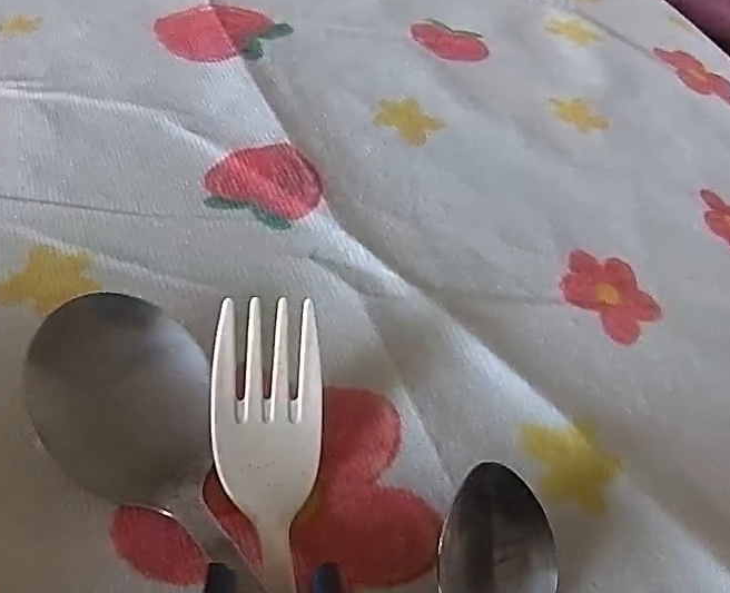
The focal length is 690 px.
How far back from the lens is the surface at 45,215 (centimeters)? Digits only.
18.0

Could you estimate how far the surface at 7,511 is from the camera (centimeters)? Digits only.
12.6

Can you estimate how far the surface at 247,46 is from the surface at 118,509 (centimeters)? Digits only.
19.0

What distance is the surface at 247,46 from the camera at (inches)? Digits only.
10.1

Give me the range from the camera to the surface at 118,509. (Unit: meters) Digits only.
0.132

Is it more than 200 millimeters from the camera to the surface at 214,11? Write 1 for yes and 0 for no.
1

